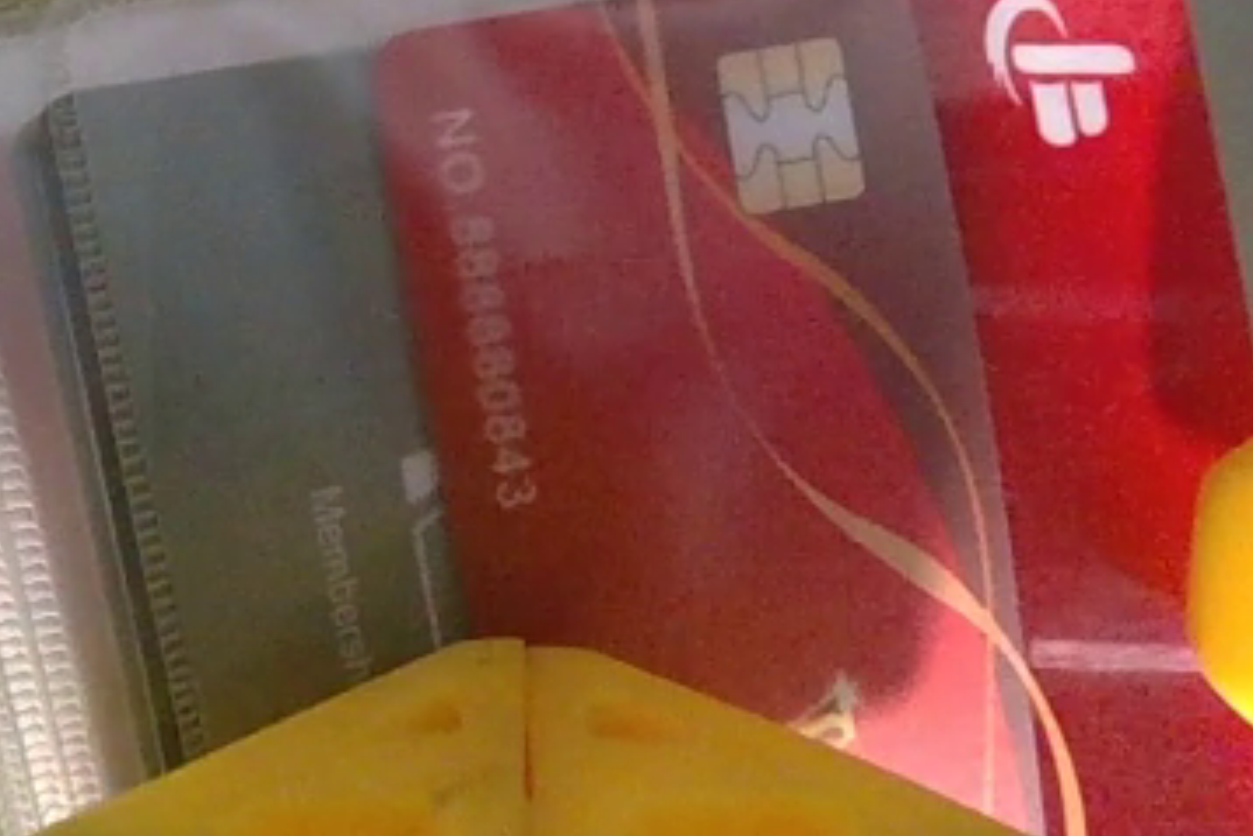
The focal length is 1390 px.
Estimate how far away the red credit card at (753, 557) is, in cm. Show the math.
True span ≈ 4.9 cm
Endpoints: (471, 605), (1199, 482)
Apparent span = √((1199 - 471)² + (605 - 482)²) = 738 px
Depth = focal length · true span / apparent span = 1390 · 4.9 / 738 = 9.2 cm
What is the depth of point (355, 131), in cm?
8.9
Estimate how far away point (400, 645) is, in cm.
8.9
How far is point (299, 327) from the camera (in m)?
0.087
